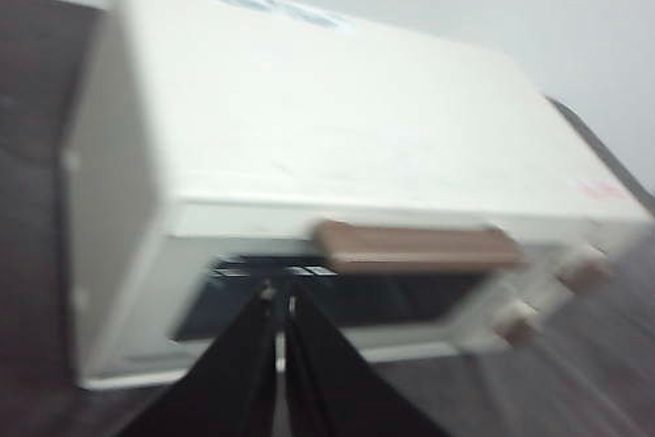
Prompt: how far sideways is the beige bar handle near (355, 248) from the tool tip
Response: 3.6 centimeters to the right

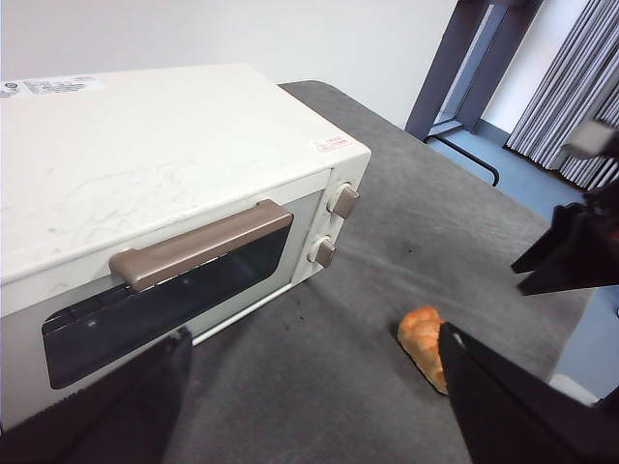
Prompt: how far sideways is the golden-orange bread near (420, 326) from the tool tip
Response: 12.4 centimeters to the right

